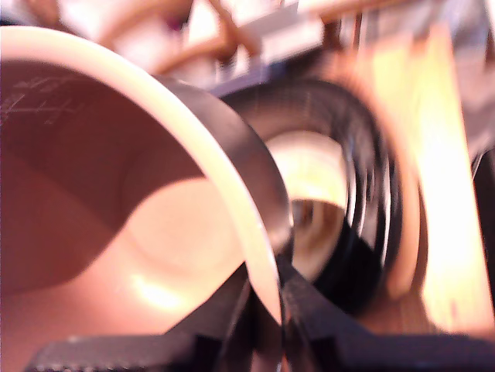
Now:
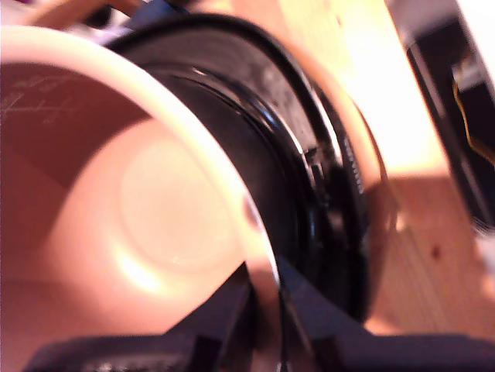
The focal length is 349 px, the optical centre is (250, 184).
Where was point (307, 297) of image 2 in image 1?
on the gripper
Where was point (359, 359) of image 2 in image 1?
on the gripper
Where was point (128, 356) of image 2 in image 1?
on the gripper
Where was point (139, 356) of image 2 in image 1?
on the gripper
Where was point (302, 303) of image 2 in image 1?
on the gripper
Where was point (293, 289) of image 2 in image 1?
on the gripper
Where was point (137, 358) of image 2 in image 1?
on the gripper
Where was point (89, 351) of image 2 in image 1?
on the gripper
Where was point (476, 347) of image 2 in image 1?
on the gripper
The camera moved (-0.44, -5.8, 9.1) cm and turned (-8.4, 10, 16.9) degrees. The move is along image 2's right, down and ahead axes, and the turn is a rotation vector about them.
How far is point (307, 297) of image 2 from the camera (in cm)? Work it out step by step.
In image 1: it moves with the camera, so can't triangulate
Depth ≈ 9.6 cm
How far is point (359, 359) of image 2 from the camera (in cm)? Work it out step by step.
In image 1: it moves with the camera, so can't triangulate
Depth ≈ 5.3 cm
